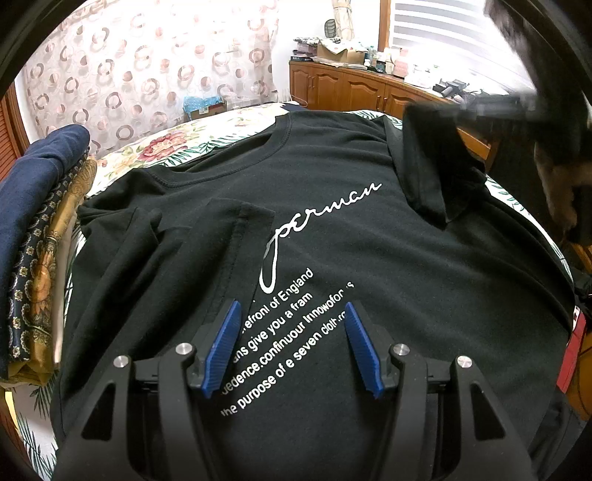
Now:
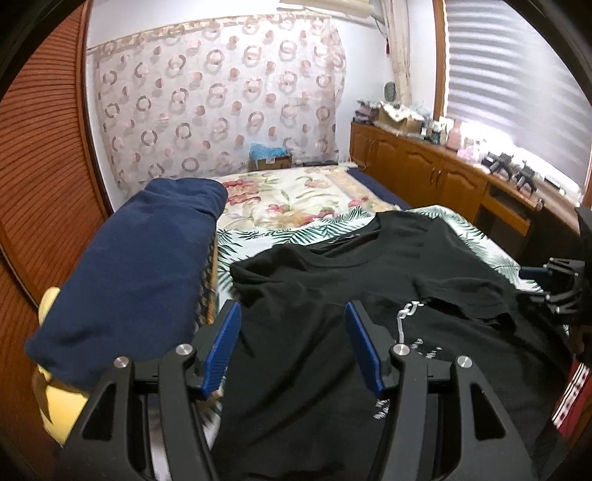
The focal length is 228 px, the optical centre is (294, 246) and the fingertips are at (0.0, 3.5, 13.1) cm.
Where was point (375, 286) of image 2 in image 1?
[249, 195]
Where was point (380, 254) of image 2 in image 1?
[266, 156]
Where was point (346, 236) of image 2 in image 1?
[228, 145]
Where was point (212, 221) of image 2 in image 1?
[56, 164]
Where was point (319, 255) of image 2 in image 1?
[182, 172]
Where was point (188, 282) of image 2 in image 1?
[5, 231]
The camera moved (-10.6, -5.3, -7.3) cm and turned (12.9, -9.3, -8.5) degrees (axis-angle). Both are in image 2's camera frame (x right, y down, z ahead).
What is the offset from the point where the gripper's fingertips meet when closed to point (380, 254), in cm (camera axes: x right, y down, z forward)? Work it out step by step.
Match in image 1: (266, 156)
Lens distortion: too large to triangulate
Estimated depth: about 31.9 cm
Right of the camera: about 12.7 cm
Down from the camera: about 1.2 cm
From the fingertips = (right, down, depth) - fingertips = (12.7, 1.2, 31.9) - (0.0, 3.5, 13.1) = (12.7, -2.3, 18.8) cm
Between the fingers? no
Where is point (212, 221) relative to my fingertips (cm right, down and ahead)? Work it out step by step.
Match in image 1: (56, 164)
Lens distortion: too large to triangulate
Estimated depth: about 24.3 cm
Right of the camera: about -9.2 cm
Down from the camera: about -2.8 cm
From the fingertips = (right, down, depth) - fingertips = (-9.2, -2.8, 24.3) - (0.0, 3.5, 13.1) = (-9.2, -6.3, 11.2) cm
Between the fingers? no
